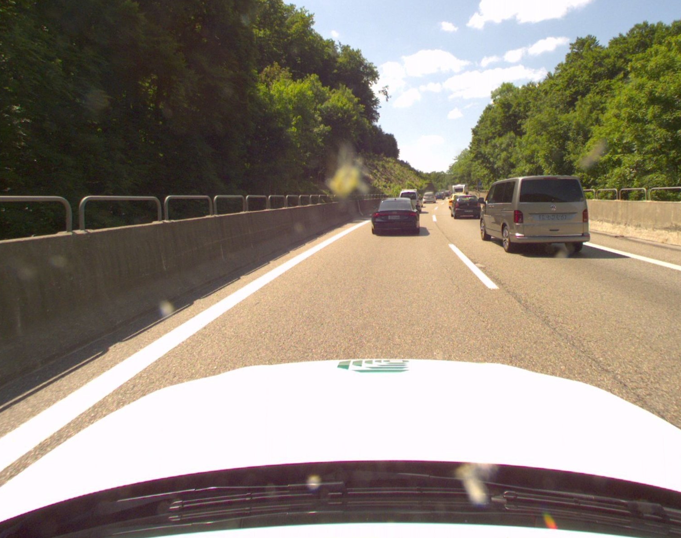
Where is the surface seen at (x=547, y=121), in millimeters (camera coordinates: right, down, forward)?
(19631, -13682, 38958)

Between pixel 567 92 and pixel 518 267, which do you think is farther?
pixel 567 92

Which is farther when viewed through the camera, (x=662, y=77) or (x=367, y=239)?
(x=662, y=77)

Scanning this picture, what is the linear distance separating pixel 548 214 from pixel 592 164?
22.9m

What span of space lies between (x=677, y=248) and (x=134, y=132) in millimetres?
28580

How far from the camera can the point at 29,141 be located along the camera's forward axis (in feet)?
69.1

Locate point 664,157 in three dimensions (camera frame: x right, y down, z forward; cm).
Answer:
(1917, -636, 2417)

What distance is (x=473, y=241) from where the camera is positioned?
13592 millimetres

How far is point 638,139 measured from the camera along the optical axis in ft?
75.1

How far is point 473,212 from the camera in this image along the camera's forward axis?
81.7ft

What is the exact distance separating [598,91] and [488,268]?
48872 mm

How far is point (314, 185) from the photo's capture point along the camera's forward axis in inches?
3020

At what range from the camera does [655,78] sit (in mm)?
19385

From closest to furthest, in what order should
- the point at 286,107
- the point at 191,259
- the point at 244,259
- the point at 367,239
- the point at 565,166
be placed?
the point at 191,259
the point at 244,259
the point at 367,239
the point at 565,166
the point at 286,107

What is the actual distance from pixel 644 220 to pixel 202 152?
2765 cm

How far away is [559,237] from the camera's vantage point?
386 inches

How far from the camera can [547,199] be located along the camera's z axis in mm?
9415

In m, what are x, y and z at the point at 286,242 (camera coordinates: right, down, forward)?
(-1.56, -0.81, 13.22)

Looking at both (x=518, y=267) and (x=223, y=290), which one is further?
(x=518, y=267)

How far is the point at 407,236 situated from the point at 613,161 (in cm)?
2175

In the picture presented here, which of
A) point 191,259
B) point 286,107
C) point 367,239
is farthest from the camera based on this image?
point 286,107

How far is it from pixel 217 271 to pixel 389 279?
10.3 feet

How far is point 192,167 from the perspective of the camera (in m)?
30.5
